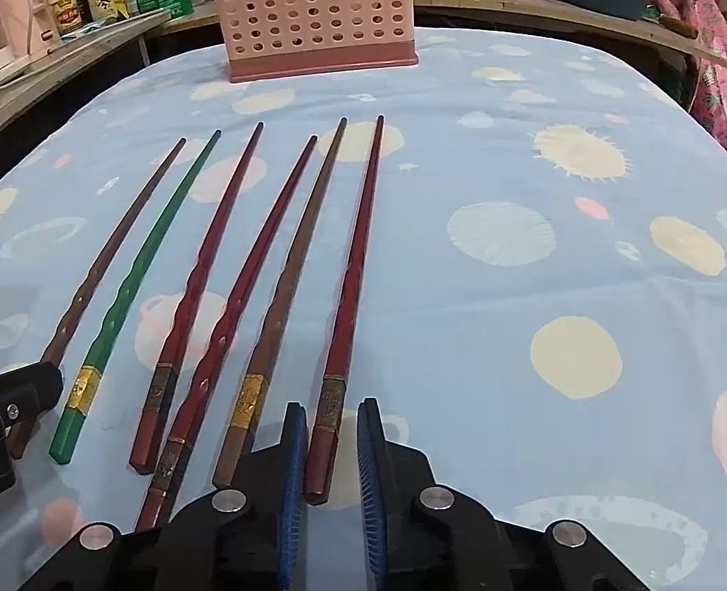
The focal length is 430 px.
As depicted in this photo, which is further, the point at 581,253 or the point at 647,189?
the point at 647,189

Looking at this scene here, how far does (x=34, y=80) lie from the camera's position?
363 mm

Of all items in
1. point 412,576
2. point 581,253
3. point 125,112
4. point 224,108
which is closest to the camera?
point 412,576

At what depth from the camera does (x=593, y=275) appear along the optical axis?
0.165 metres

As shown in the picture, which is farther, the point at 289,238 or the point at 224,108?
the point at 224,108

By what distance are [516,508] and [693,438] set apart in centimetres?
7.1

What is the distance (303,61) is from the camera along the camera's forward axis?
1.207 ft

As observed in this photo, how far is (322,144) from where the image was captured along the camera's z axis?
255 millimetres

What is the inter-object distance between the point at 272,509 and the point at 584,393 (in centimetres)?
10.7

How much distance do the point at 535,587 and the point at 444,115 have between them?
27.7 centimetres

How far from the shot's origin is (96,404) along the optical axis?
137 millimetres

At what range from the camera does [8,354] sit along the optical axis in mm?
155

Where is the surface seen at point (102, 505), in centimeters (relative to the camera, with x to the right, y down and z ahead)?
(-8.3, 6.8, 10.9)

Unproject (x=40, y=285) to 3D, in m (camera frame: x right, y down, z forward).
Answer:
(-0.175, -0.007, 0.188)

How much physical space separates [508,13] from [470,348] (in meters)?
0.684

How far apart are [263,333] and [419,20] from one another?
67.9cm

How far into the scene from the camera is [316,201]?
0.209 meters

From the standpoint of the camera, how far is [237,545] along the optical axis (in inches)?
2.57

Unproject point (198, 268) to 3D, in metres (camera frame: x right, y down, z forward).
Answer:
(-0.072, -0.012, 0.181)

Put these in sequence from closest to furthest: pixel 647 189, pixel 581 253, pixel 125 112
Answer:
pixel 581 253 → pixel 647 189 → pixel 125 112

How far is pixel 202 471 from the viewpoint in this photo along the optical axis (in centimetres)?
11.9

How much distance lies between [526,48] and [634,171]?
0.293 meters

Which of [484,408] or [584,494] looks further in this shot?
[484,408]
